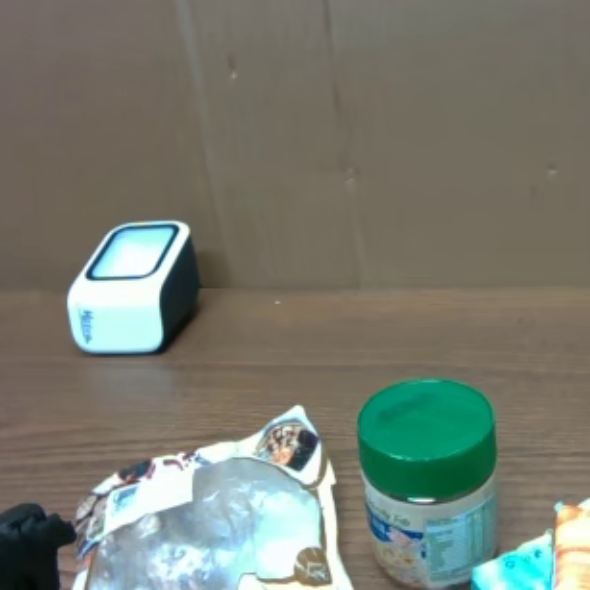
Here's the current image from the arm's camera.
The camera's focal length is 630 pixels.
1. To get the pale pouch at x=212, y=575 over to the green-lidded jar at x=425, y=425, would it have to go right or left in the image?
right
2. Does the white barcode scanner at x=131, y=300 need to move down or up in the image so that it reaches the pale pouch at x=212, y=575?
down
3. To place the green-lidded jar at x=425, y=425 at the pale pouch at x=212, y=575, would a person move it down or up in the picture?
down
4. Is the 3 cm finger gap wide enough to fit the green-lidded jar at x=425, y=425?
No.
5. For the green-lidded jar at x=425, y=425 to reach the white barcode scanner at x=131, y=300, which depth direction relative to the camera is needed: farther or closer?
farther
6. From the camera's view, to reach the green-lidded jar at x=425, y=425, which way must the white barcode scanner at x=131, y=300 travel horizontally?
right
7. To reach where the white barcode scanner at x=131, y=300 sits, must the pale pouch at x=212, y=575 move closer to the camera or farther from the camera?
farther
